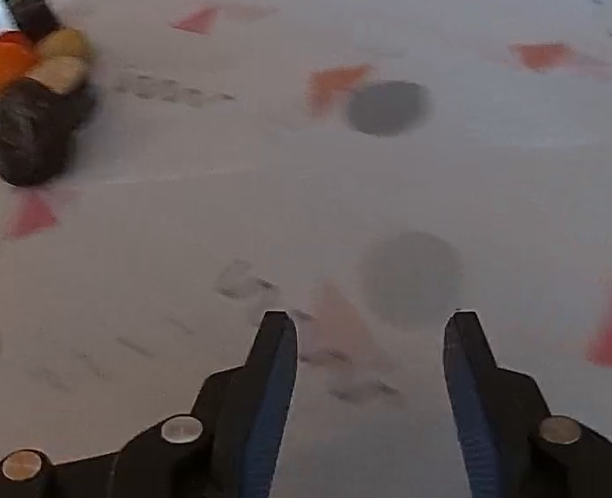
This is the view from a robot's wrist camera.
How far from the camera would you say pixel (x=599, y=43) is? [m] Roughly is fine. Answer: 0.19 m
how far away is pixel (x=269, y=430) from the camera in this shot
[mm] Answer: 90 mm
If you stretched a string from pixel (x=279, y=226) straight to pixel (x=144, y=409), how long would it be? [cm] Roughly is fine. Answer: 7 cm
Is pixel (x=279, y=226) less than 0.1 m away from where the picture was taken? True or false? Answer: false
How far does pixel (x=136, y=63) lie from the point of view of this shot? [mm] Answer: 244 mm
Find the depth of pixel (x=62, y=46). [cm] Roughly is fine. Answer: 24 cm
